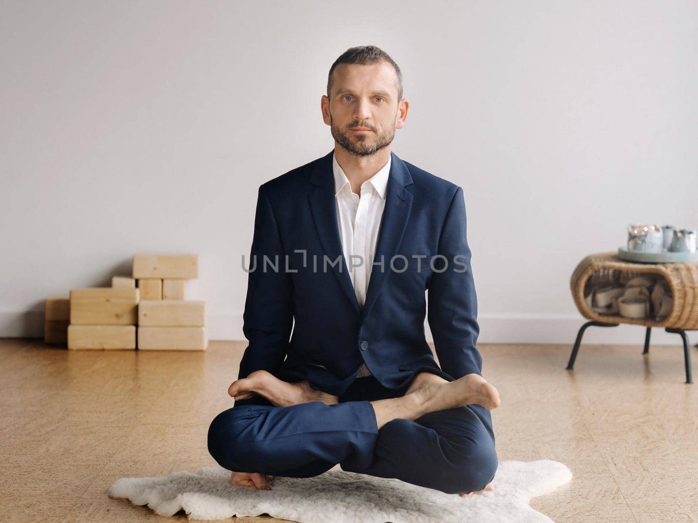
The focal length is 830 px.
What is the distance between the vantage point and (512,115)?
411 cm

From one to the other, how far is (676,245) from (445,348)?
6.04 ft

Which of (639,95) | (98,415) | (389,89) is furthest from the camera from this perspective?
(639,95)

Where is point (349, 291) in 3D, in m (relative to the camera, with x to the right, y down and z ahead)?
(0.00, 0.07, 2.07)

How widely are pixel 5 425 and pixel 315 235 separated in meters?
1.36

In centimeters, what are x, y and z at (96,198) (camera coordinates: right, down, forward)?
(-126, -31, 417)

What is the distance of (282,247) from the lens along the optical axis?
215 centimetres

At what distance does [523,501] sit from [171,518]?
88cm

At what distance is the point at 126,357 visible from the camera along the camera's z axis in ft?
12.5

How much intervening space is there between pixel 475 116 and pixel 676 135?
100 cm

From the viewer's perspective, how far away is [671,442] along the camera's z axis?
2.65 meters

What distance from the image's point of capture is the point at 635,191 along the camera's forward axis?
13.6ft

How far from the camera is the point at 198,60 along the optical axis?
4.10 metres

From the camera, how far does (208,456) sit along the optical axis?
2.47 meters

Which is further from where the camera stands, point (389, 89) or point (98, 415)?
point (98, 415)

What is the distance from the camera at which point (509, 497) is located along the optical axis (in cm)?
213

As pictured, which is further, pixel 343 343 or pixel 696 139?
pixel 696 139

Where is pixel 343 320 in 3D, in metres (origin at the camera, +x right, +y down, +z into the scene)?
(-0.01, 0.15, 2.09)

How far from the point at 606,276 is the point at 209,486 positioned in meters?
2.19

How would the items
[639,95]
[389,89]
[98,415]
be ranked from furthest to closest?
[639,95]
[98,415]
[389,89]

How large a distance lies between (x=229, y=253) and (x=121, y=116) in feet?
2.82

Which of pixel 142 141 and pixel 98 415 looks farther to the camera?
pixel 142 141

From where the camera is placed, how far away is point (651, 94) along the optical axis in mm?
4087
